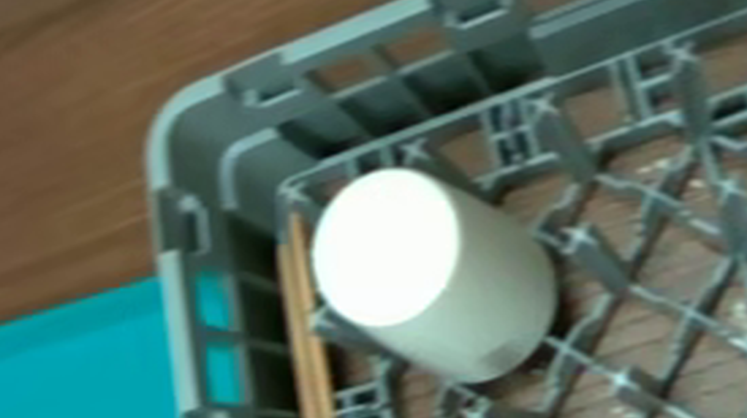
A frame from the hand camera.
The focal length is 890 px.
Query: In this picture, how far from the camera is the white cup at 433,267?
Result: I'd estimate 30.0 centimetres.
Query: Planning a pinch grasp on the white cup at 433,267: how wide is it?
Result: I'd estimate 6.1 centimetres.
